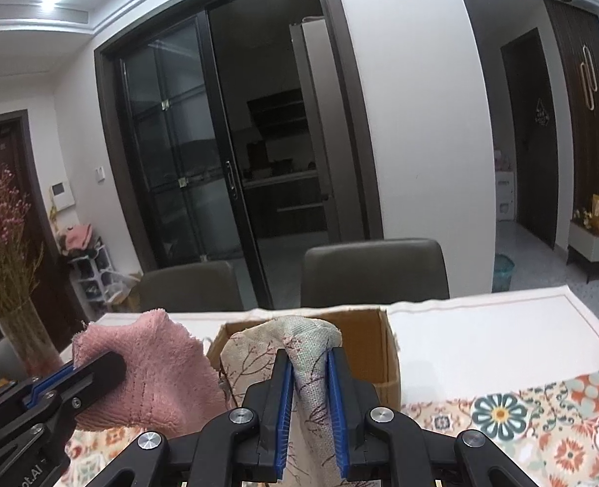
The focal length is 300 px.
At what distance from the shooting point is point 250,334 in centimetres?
14.8

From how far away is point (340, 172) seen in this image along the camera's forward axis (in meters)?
1.608

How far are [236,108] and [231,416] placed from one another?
3.865 m

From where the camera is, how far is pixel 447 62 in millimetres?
1089

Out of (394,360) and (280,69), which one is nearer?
(394,360)

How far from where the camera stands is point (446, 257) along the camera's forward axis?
141.2 centimetres

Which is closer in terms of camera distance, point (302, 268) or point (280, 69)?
point (302, 268)

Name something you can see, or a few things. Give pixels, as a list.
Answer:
- patterned runner [574, 431]

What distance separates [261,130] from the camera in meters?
3.588

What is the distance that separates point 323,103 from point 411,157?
1.838 feet

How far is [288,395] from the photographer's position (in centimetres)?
9.0

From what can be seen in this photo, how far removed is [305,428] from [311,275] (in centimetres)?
67.8

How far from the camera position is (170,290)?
2.836ft

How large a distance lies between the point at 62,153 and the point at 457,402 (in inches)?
104.36

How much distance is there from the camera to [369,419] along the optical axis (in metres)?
0.073

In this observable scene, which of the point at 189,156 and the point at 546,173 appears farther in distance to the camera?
the point at 546,173

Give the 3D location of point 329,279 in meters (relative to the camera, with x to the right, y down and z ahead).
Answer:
(0.078, 0.093, 0.769)

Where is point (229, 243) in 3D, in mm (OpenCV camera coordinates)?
(-426, -4, 1811)
